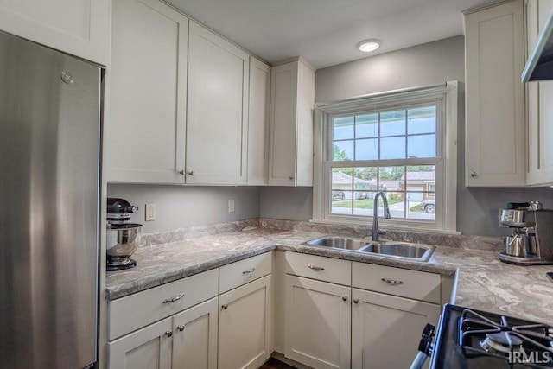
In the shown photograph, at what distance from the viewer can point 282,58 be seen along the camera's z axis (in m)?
2.45

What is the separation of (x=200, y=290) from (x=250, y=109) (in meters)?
1.41

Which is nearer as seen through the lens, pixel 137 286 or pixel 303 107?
pixel 137 286

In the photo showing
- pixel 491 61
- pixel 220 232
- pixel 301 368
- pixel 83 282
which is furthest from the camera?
pixel 220 232

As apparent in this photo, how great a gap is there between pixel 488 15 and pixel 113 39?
206 cm

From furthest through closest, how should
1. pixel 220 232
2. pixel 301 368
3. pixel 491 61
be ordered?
pixel 220 232 > pixel 301 368 > pixel 491 61

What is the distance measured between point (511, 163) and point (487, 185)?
0.16 meters

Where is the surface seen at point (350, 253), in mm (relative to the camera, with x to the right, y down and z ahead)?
(455, 425, 1809)

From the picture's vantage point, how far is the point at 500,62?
1.66 metres

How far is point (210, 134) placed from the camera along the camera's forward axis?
6.51 feet

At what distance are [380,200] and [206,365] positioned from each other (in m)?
1.68

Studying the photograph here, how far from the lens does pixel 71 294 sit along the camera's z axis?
1.02 m

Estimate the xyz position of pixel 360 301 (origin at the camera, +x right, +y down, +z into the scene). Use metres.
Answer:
(0.51, 0.70, 1.77)

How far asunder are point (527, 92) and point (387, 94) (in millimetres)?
890

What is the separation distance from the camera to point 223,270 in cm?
166

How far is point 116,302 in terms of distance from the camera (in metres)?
1.17

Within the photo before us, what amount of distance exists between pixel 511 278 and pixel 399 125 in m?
1.34

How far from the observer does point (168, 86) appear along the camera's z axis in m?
1.71

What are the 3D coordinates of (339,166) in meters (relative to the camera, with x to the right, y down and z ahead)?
(0.55, -0.16, 2.57)

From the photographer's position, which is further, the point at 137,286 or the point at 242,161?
the point at 242,161

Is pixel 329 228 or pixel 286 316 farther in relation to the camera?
pixel 329 228

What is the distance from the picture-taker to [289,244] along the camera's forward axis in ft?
6.79

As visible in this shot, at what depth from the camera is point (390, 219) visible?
227 cm
